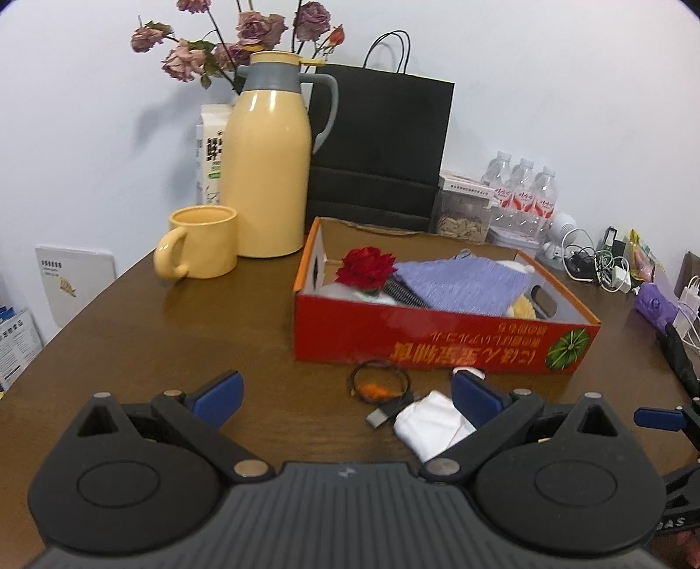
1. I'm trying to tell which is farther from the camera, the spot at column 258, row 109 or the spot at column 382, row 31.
The spot at column 382, row 31.
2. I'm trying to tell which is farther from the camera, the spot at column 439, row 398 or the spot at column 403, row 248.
The spot at column 403, row 248.
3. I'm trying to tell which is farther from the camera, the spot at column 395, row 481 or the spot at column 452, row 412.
The spot at column 452, row 412.
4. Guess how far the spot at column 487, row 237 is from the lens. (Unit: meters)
0.63 m.
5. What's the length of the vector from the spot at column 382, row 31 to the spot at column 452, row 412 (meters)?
0.70 m.
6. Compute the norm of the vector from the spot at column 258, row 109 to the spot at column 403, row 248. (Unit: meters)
0.29 m.
